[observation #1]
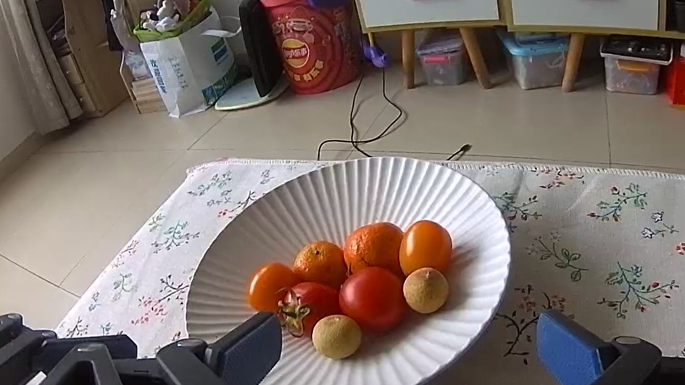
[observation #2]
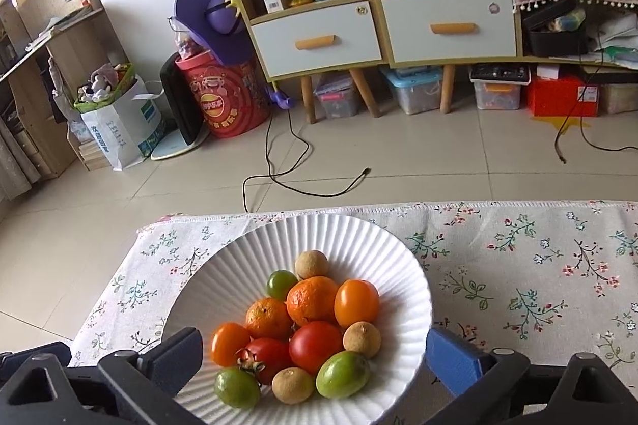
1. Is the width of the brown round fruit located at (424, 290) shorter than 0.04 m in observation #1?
Yes
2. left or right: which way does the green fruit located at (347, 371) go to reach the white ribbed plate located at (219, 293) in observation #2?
left
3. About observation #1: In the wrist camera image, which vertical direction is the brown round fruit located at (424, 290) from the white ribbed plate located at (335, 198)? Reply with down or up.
down
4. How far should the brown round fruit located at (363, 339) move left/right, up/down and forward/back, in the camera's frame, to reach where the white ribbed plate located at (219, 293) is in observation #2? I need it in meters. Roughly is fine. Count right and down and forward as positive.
(-0.11, -0.02, 0.08)
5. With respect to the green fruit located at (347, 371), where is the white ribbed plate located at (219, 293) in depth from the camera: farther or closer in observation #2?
farther
